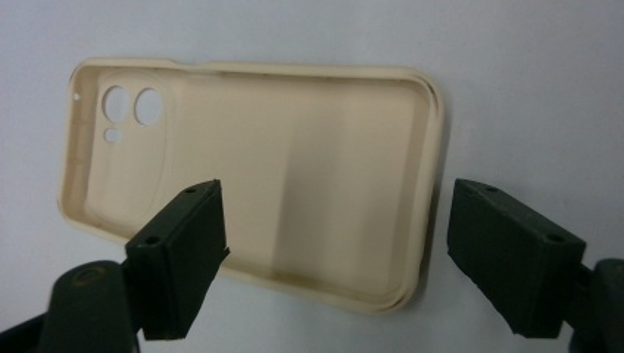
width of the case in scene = 9 cm
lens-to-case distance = 13 cm
